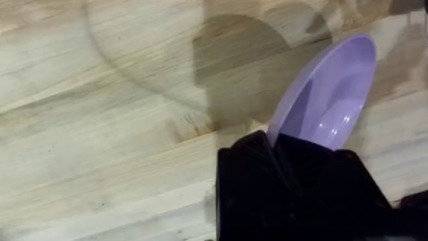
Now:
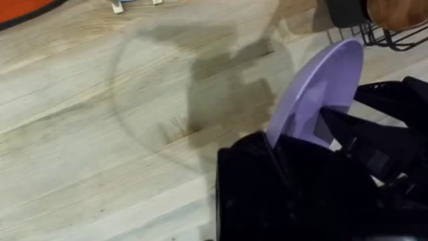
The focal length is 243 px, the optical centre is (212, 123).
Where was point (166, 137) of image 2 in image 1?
[178, 135]
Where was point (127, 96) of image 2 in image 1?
[130, 85]
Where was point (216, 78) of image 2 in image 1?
[246, 69]
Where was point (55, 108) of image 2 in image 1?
[39, 95]
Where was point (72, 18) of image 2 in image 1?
out of view
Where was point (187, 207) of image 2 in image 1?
[197, 205]
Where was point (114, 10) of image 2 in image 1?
out of view
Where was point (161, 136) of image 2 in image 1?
[171, 134]
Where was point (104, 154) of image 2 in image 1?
[104, 150]
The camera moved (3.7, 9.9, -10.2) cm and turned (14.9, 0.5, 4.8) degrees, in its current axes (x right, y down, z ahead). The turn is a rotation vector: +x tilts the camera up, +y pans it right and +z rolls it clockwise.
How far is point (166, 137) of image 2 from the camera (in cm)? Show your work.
Same point in image 1: (178, 135)
Lens distortion: small
With the camera's turn undone = (178, 135) rotated by (-14.9, -0.5, -4.8) degrees = (178, 204)
Disparity in y = 204 - 137 = 67 px
Pixels from centre = 204 - 123 = 81 px
Depth = (focal length * move down - pixels from centre * move ahead) / disparity = (243 * 9.9 - 81 * (-10.2)) / 67 = (2405.7 - (-826.2)) / 67 = 3231.9 / 67 = 48.2 cm
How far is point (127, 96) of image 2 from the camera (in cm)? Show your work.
Same point in image 1: (130, 85)
Lens distortion: small
With the camera's turn undone = (130, 85) rotated by (-14.9, -0.5, -4.8) degrees = (128, 156)
Disparity in y = 156 - 96 = 60 px
Pixels from centre = 156 - 123 = 33 px
Depth = (focal length * move down - pixels from centre * move ahead) / disparity = (243 * 9.9 - 33 * (-10.2)) / 60 = (2405.7 - (-336.6)) / 60 = 2742.3 / 60 = 45.7 cm
